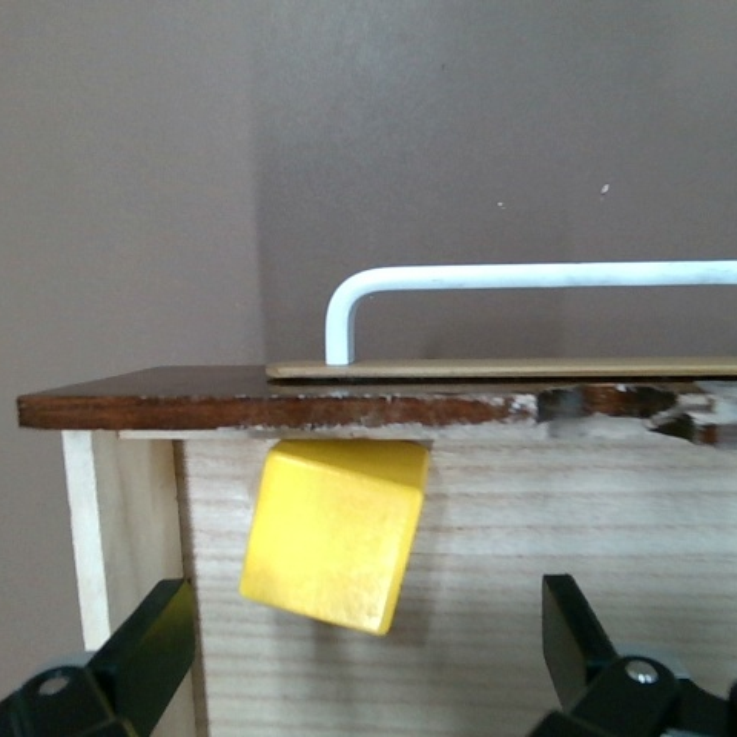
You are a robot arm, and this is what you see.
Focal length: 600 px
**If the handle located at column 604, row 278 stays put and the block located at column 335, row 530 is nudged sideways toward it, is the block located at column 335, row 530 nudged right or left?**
Right.

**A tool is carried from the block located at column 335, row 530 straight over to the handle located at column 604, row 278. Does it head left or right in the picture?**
Right.

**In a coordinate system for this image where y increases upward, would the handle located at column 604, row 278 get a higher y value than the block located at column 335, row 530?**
Yes.

